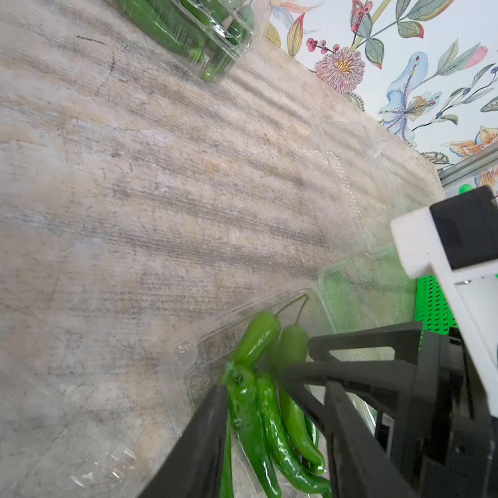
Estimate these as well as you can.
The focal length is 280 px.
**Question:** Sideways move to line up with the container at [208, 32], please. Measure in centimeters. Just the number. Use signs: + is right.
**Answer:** -6.7

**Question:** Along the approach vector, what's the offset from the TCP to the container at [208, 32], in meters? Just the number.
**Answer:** 0.264

